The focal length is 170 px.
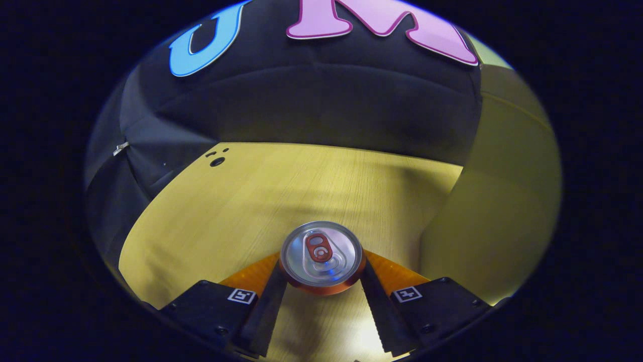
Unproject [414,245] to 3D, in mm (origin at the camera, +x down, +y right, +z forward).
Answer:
(106, 146, 209)

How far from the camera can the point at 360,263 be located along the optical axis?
0.09m

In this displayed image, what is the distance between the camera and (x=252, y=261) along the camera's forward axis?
8.08 inches

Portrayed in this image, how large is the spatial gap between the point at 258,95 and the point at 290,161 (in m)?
0.21

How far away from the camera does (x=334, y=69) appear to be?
22.6 centimetres

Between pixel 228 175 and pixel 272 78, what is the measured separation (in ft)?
0.97

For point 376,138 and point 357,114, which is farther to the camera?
point 376,138

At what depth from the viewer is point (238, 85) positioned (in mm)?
279

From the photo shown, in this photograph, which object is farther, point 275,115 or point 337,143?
point 337,143

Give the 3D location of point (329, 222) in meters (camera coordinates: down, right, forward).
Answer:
(0.031, 0.006, 0.117)

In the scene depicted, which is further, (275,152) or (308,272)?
(275,152)

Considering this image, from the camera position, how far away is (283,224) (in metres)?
0.26

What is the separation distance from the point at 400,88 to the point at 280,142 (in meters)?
0.37

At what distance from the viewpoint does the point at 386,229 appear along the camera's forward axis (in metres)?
0.24

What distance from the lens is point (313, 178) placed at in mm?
345

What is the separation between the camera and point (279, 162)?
40.5cm

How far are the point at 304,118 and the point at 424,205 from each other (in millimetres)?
346
